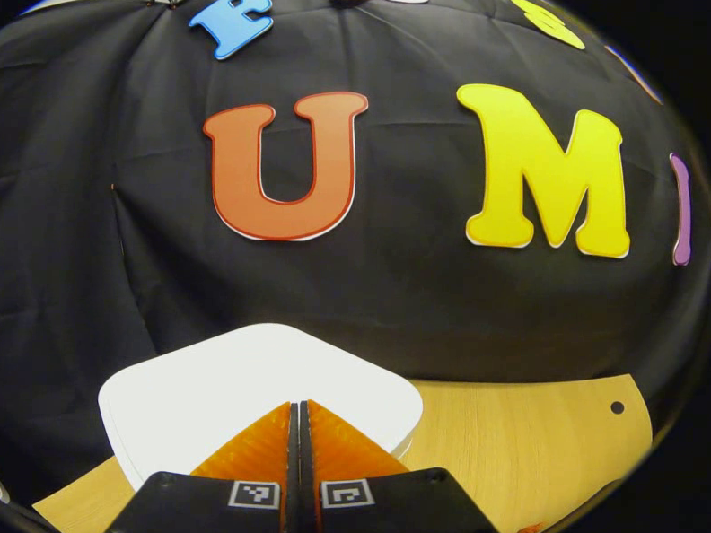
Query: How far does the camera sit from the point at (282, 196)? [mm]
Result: Roughly 435 mm from the viewpoint.
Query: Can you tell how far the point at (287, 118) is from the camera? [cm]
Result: Estimated at 40.9 cm.
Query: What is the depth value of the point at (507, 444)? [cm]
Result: The point at (507, 444) sits about 35.7 cm away.
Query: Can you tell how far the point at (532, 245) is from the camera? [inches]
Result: Approximately 15.4 in.
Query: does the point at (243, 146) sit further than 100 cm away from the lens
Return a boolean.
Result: False
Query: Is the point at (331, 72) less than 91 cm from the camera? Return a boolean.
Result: True
